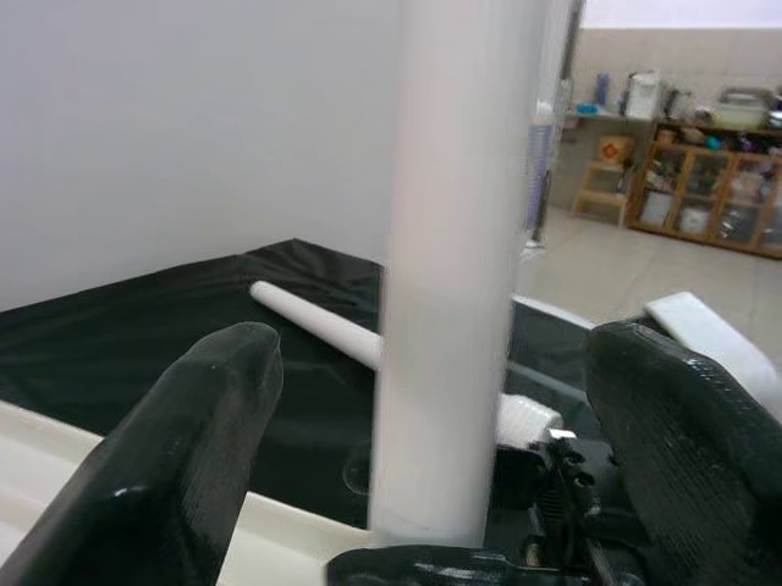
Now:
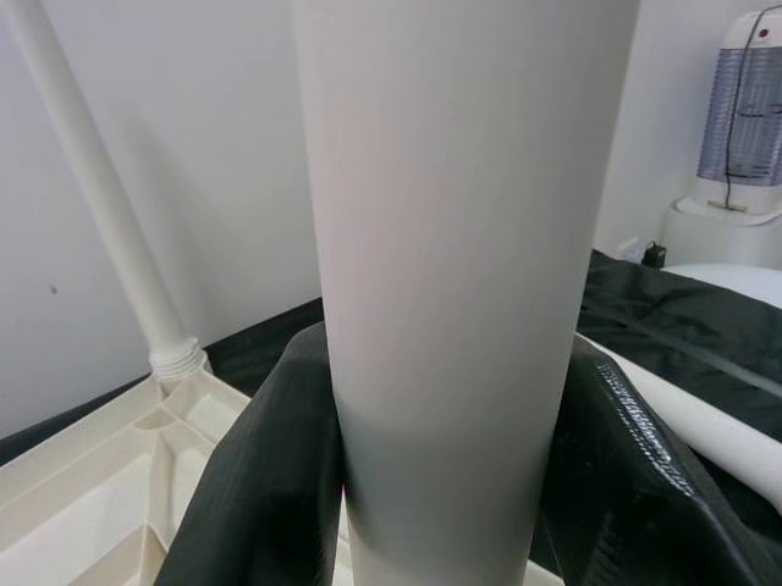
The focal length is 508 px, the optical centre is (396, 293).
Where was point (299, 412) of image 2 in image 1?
on the gripper
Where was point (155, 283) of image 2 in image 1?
out of view
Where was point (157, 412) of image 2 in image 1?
out of view
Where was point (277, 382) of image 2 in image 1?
on the gripper
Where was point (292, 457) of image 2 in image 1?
on the gripper
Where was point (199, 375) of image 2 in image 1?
out of view
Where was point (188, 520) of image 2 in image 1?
on the gripper
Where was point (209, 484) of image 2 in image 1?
on the gripper
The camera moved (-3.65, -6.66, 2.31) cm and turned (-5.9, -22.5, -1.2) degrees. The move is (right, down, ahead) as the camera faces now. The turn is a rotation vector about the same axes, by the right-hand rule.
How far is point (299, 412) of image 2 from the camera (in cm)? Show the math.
Same point in image 1: it moves with the camera, so can't triangulate
Estimated depth ≈ 6.4 cm
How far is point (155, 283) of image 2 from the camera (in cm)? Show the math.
Same point in image 1: out of view, so can't triangulate
Estimated depth ≈ 50.3 cm
